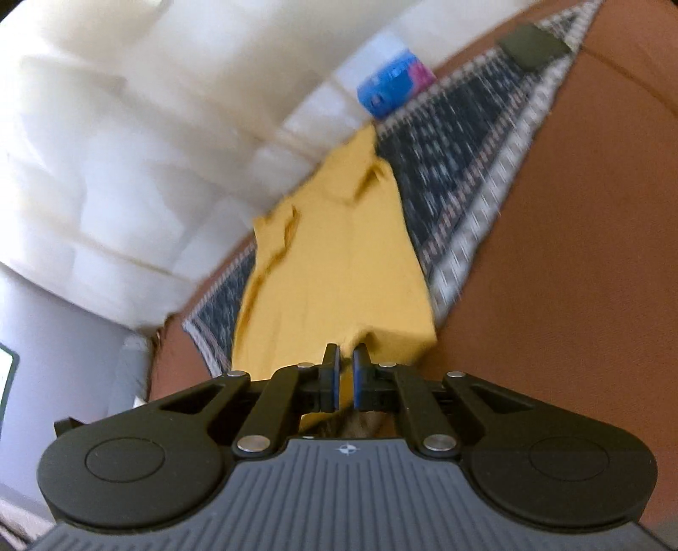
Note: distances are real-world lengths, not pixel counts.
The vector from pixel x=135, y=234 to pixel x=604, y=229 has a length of 970 mm.
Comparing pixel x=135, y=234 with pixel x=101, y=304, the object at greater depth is pixel x=101, y=304.
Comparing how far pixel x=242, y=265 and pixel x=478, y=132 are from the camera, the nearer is pixel x=478, y=132.
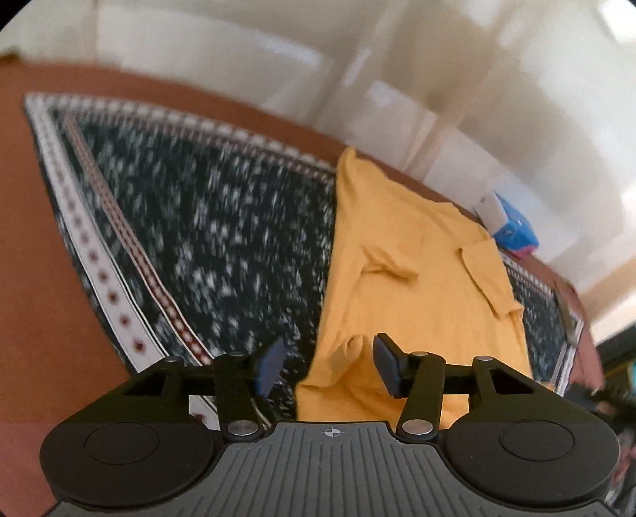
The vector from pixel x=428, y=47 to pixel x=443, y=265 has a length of 298 mm.
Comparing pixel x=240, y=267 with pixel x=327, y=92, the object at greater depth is pixel x=327, y=92.
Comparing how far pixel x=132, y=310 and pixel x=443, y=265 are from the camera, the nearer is pixel x=132, y=310.
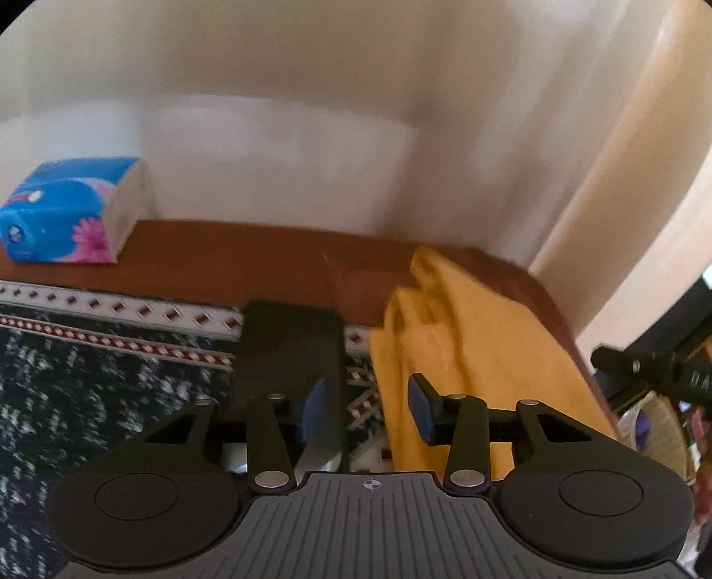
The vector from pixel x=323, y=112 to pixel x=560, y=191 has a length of 335 mm.
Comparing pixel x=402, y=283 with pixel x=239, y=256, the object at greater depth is pixel x=402, y=283.
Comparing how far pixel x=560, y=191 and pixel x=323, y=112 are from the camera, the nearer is pixel x=323, y=112.
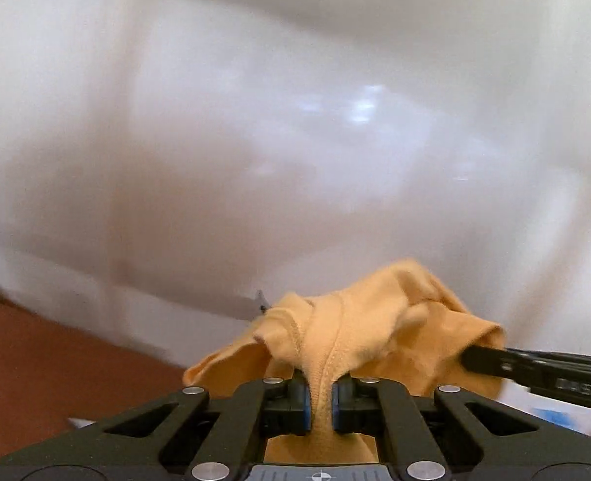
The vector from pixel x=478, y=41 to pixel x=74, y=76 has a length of 428 mm.
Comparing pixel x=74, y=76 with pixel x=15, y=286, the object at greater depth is pixel x=15, y=286.
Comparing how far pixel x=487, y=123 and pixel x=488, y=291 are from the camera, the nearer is pixel x=487, y=123.
